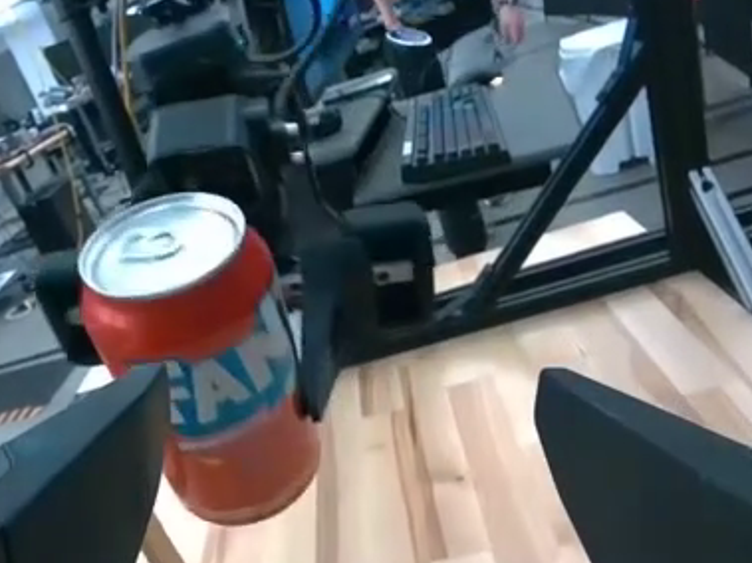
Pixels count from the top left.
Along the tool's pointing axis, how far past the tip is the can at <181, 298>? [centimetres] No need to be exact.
approximately 8 centimetres
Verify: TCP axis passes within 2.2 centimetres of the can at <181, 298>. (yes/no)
no
